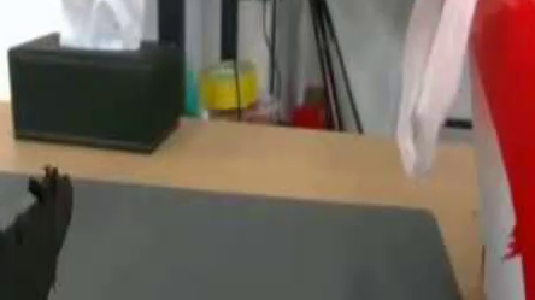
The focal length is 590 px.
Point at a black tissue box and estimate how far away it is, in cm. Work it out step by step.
Position in the image: (74, 95)
Endpoints: (11, 85), (182, 100)
Apparent size = √((182 - 11)² + (100 - 85)²) = 172 px
Physical size ≈ 23.1 cm
Distance = focal length × physical size / apparent size = 590 × 23.1 / 172 = 79.2 cm
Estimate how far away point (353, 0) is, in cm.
301.1
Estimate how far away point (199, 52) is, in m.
1.386
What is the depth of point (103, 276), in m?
0.523
